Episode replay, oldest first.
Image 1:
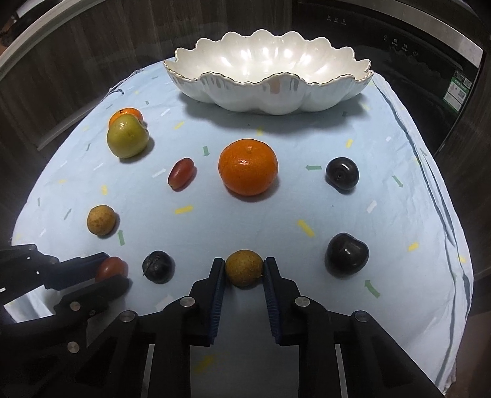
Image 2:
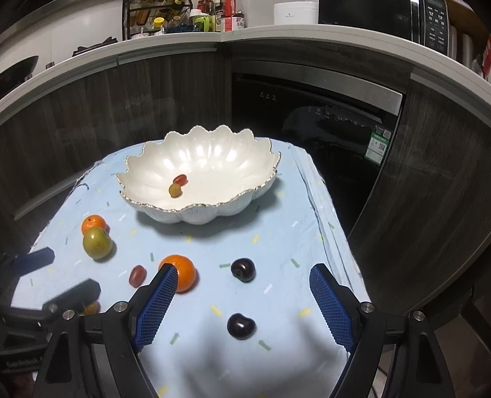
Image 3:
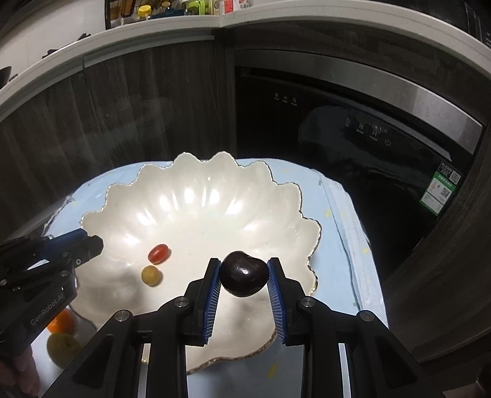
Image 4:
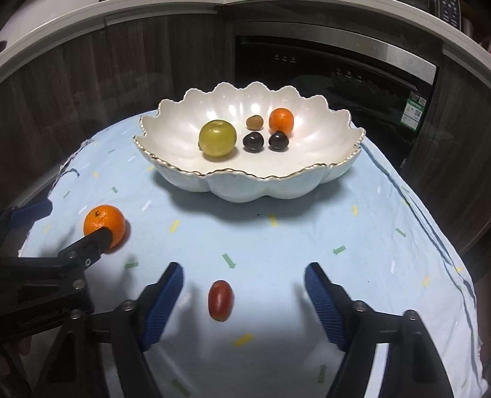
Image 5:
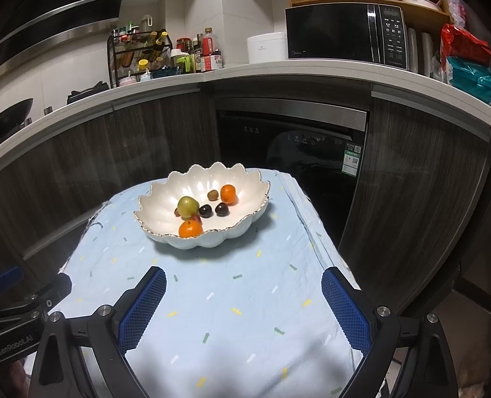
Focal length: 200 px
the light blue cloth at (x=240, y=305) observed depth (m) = 0.26
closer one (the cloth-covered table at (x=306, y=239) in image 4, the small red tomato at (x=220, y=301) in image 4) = small red tomato
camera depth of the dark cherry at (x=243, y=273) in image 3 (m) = 0.10
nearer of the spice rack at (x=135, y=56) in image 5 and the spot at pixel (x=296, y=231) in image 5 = spot at pixel (x=296, y=231) in image 5
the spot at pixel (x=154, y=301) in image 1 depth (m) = 0.11
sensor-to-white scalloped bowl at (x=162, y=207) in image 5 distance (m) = 0.45
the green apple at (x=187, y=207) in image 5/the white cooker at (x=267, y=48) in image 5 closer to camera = green apple
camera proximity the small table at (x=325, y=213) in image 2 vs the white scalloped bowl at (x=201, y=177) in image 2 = small table
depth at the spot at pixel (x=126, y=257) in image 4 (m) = 0.16
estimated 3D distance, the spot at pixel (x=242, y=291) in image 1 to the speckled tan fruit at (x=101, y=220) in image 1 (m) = 0.12
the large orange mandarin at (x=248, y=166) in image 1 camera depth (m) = 0.14
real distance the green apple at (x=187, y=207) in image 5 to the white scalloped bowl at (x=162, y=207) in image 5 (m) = 0.09
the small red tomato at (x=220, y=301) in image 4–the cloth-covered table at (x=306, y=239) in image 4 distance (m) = 0.10
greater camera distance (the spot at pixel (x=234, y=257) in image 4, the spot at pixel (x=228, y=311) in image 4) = spot at pixel (x=234, y=257) in image 4
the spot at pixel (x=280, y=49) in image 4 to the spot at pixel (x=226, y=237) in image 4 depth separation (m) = 0.27
